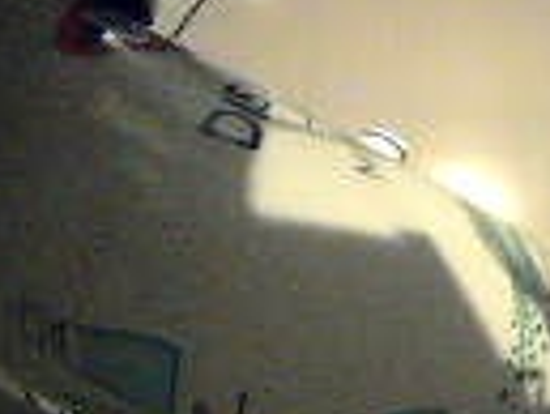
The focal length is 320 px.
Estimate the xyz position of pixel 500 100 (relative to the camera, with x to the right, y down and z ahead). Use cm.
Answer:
(20.4, -11.0, 25.0)

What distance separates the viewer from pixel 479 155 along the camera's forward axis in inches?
9.52

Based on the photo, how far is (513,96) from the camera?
245mm

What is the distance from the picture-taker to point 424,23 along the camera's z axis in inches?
12.96

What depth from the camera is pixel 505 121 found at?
241 mm

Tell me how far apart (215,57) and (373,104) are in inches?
9.82

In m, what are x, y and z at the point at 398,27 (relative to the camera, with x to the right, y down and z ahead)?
(0.123, -0.215, 0.342)

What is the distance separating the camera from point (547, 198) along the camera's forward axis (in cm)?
19.9

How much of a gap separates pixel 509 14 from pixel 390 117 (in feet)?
0.702

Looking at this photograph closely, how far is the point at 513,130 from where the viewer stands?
9.20 inches

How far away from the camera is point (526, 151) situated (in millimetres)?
221

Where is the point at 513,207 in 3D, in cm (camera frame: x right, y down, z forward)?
(18.8, 0.0, 21.2)

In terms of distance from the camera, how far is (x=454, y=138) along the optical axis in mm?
259

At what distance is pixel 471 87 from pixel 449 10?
134 mm

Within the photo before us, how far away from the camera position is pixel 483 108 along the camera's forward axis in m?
0.255
